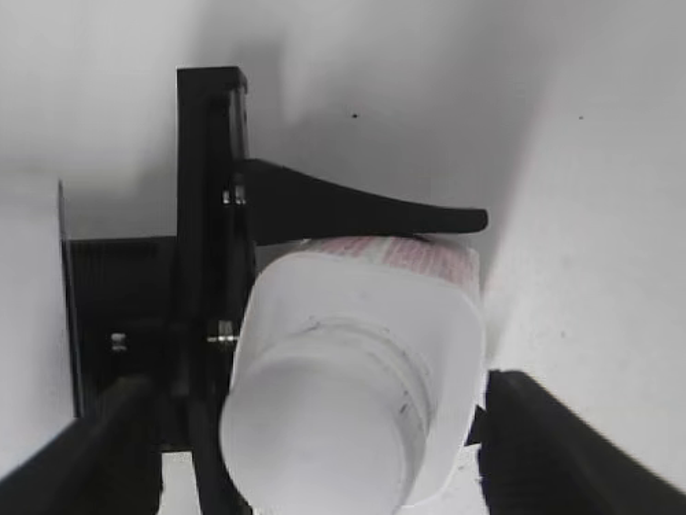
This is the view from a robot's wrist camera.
The physical width of the round white cap comes out to 4 cm.
